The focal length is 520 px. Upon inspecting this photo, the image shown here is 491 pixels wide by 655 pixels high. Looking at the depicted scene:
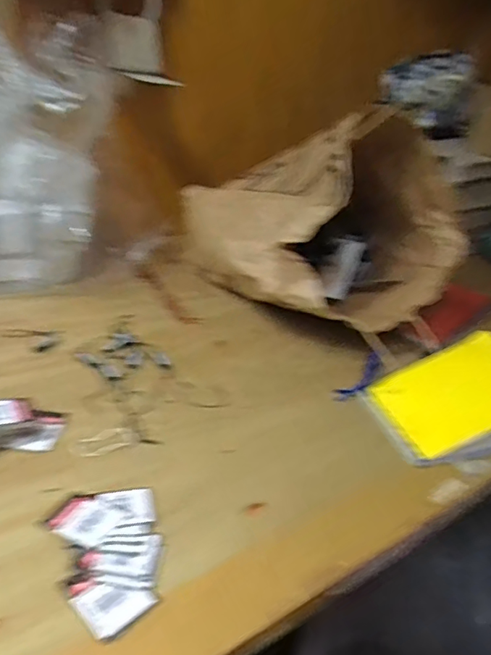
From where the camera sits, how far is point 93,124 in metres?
0.569

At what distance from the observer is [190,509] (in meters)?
0.391

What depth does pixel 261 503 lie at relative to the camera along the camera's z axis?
40.2 cm

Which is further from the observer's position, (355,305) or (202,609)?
(355,305)

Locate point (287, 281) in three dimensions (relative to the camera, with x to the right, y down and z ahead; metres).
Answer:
(0.044, -0.048, 0.549)

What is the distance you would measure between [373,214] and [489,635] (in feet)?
2.237

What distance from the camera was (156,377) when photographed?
1.734 ft

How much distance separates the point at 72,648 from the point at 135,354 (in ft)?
0.987

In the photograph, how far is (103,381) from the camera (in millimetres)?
515

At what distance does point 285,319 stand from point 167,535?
0.328m

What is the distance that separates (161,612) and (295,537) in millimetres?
109

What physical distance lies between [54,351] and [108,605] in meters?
0.291

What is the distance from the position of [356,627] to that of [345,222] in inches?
27.09

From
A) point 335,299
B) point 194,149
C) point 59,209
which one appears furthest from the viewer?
point 194,149

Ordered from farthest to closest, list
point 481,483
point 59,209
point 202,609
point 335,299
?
point 335,299 > point 59,209 > point 481,483 > point 202,609

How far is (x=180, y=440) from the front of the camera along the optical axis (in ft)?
1.494

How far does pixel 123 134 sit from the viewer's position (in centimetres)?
69.1

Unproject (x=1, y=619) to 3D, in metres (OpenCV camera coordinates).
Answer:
(-0.144, 0.172, 0.308)

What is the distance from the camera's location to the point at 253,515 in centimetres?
39.0

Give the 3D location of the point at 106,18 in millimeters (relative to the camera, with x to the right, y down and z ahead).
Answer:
(-166, -368, 623)

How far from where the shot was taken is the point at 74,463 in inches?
16.51

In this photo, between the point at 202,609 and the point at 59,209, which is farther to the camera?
the point at 59,209
